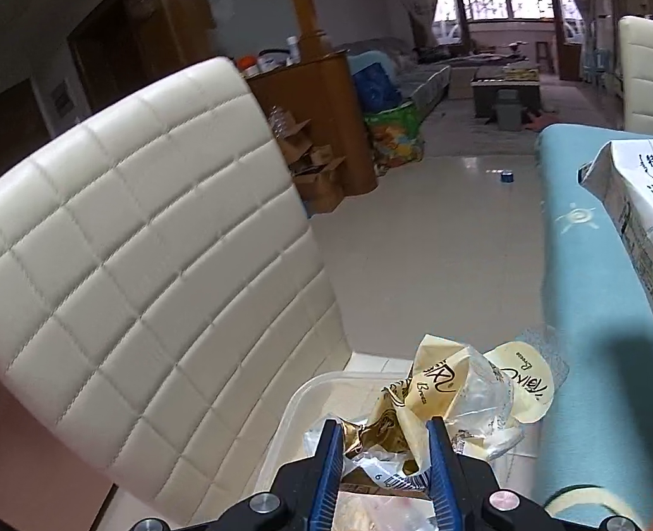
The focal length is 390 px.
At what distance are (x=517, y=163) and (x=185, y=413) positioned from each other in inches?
94.18

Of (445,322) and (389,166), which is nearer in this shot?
(445,322)

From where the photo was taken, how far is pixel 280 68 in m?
2.026

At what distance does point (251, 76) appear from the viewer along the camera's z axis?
2155mm

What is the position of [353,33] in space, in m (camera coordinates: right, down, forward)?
(0.211, -2.769, 4.028)

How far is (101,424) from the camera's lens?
0.274 meters

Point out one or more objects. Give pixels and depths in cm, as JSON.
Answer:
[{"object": "white chair", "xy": [131, 280], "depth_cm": 32.5}, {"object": "crumpled wrapper", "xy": [433, 400], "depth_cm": 11.4}]

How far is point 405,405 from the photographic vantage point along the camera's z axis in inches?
4.41

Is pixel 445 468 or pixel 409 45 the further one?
pixel 409 45

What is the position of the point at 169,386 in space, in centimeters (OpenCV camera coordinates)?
(-15.7, 11.1, 34.7)

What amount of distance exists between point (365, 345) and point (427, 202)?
102.5 centimetres

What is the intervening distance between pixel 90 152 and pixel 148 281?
5.41 inches

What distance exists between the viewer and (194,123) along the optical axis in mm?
379

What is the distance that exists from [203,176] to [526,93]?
10.096 ft

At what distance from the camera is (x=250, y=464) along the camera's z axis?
43.4 cm

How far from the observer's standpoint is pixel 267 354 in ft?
1.538

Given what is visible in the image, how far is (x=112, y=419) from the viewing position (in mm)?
285

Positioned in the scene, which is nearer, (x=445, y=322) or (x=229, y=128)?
(x=229, y=128)
